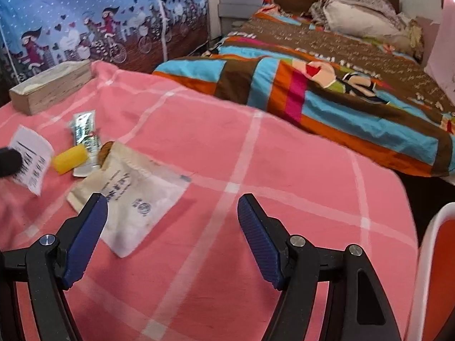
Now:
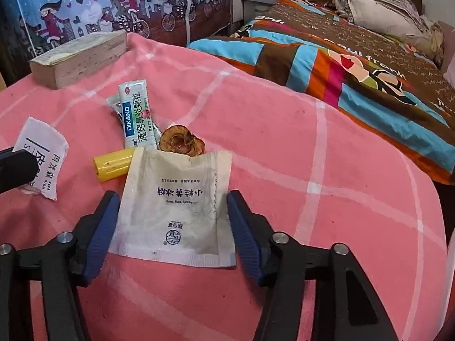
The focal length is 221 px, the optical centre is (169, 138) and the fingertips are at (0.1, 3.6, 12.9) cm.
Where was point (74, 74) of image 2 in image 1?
[45, 102]
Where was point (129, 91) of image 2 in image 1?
[82, 118]
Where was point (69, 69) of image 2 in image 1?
[41, 97]
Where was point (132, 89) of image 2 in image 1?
[84, 116]
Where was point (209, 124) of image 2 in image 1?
[145, 139]
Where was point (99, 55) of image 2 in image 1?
[67, 84]
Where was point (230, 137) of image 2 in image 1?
[160, 149]
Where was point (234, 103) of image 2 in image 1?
[170, 120]
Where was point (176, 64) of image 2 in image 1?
[130, 88]
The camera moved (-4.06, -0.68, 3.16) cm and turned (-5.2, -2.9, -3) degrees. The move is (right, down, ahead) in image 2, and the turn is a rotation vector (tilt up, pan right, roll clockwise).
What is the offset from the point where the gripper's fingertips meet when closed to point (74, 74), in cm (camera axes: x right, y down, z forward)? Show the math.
In image 1: (45, 102)
Lens distortion: too large to triangulate
Depth ≈ 24.3 cm
Right of the camera ≈ -11.5 cm
Down from the camera ≈ -7.8 cm
Offset = (right, down, depth) - fingertips = (-11.5, -7.8, 24.3) - (0.1, 3.6, 12.9) = (-11.6, -11.4, 11.4) cm
Is that point where the fingertips would close? no
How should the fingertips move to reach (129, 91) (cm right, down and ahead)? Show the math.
In image 1: (82, 118)
Lens distortion: too large to triangulate
Depth ≈ 16.5 cm
Right of the camera = (x - centre x) * depth / focal length = (129 - 169) * 16.5 / 221 = -3.0 cm
Down from the camera = (y - centre y) * depth / focal length = (91 - 138) * 16.5 / 221 = -3.5 cm
Offset = (right, down, depth) - fingertips = (-3.0, -3.5, 16.5) - (0.1, 3.6, 12.9) = (-3.1, -7.1, 3.6) cm
Is that point where the fingertips would close? no
